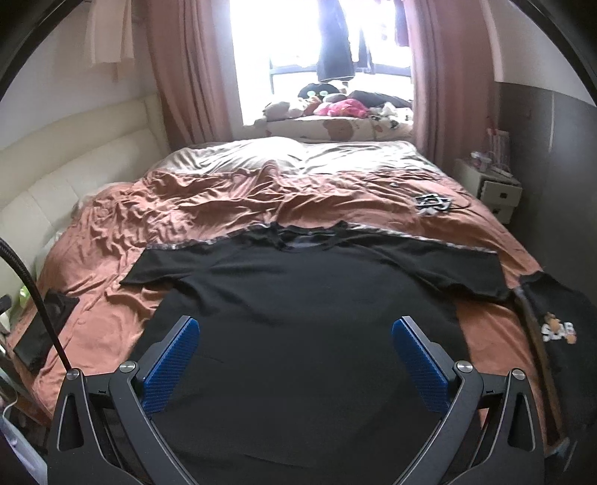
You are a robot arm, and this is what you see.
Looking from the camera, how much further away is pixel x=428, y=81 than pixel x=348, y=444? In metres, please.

0.802 m.

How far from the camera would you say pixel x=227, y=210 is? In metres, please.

0.706 m.

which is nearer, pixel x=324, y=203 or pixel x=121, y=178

Pixel x=324, y=203.

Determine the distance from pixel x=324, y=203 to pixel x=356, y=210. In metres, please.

0.090 m.

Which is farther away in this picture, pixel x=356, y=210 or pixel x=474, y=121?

Pixel x=474, y=121.

